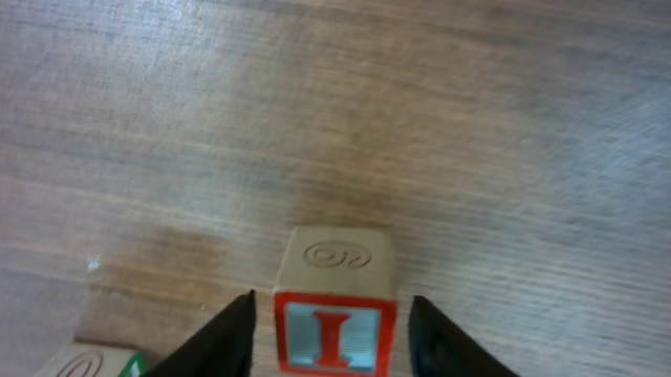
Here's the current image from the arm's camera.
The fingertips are 2.0 centimetres off the table.
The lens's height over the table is 9.1 centimetres.
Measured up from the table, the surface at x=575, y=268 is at 0.0 centimetres.
